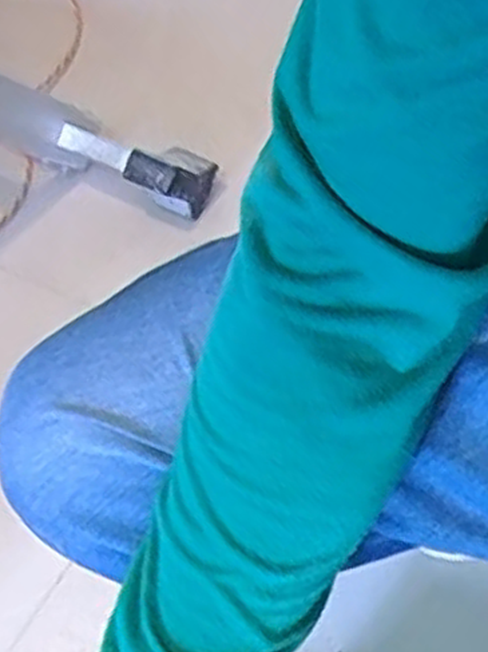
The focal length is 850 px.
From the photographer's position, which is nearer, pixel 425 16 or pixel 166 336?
pixel 425 16

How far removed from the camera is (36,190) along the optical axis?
900 millimetres

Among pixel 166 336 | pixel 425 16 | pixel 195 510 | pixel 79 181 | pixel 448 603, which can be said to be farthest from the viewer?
pixel 79 181

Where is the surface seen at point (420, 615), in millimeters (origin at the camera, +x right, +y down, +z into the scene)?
(129, 209, 623)

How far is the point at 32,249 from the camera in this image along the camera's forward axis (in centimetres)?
87.0

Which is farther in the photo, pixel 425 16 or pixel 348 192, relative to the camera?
pixel 348 192

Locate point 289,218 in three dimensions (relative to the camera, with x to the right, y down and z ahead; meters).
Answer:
(0.018, -0.042, 0.332)

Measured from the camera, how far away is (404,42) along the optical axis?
0.272m

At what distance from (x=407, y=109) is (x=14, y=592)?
1.698 ft

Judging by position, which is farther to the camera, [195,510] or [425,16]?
[195,510]

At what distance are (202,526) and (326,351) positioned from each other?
87 mm

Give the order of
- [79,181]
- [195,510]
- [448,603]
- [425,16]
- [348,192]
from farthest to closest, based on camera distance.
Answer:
1. [79,181]
2. [448,603]
3. [195,510]
4. [348,192]
5. [425,16]

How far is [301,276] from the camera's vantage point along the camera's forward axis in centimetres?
32.9

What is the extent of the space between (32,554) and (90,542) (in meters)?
0.278

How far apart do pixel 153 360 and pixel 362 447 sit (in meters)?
0.120

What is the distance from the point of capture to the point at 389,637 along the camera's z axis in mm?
616

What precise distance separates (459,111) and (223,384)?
0.467 feet

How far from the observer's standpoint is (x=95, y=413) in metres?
0.407

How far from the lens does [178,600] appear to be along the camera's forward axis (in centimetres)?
35.6

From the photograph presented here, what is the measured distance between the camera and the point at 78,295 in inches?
33.04

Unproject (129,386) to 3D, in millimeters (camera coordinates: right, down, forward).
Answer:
(-53, 27, 411)

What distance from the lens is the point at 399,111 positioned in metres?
0.283

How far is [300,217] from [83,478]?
16.9cm
